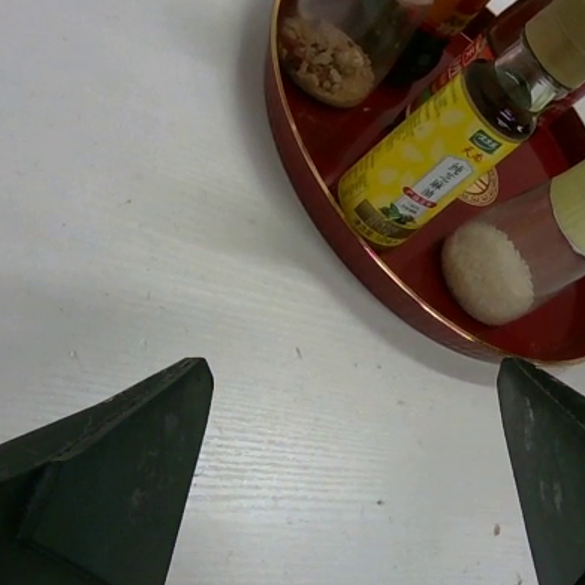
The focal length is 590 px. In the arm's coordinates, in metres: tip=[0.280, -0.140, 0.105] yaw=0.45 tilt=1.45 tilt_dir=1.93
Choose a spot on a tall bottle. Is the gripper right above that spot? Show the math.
Tall bottle: pixel (482, 114)
Going straight down, the gripper lands at: (207, 456)
Error right in the image: about 0.045 m
Error up in the image: about 0.110 m
Image right, in the arm's axes = (cos(yaw), sin(yaw)) = (cos(0.45), sin(0.45)) = (0.900, 0.435)
Image up, in the arm's axes = (-sin(yaw), cos(yaw)) = (-0.435, 0.900)
Move = error right * image right + error up * image up = 0.045 * (0.900, 0.435) + 0.110 * (-0.435, 0.900) = (-0.007, 0.119) m
Target = tip + move = (0.280, -0.140) + (-0.007, 0.119) = (0.273, -0.021) m
Distance to move = sqrt((-0.007)^2 + 0.119^2) = 0.119 m
Lined up (within 0.02 m)? 0.119 >= 0.02, so no
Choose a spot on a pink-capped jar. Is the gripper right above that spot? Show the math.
Pink-capped jar: pixel (353, 20)
Going straight down, the gripper lands at: (207, 456)
Error right in the image: about 0.019 m
Error up in the image: about 0.205 m
Image right, in the arm's axes = (cos(yaw), sin(yaw)) = (cos(0.45), sin(0.45)) = (0.900, 0.435)
Image up, in the arm's axes = (-sin(yaw), cos(yaw)) = (-0.435, 0.900)
Move = error right * image right + error up * image up = 0.019 * (0.900, 0.435) + 0.205 * (-0.435, 0.900) = (-0.072, 0.193) m
Target = tip + move = (0.280, -0.140) + (-0.072, 0.193) = (0.208, 0.053) m
Distance to move = sqrt((-0.072)^2 + 0.193^2) = 0.206 m
Lined up (within 0.02 m)? 0.206 >= 0.02, so no
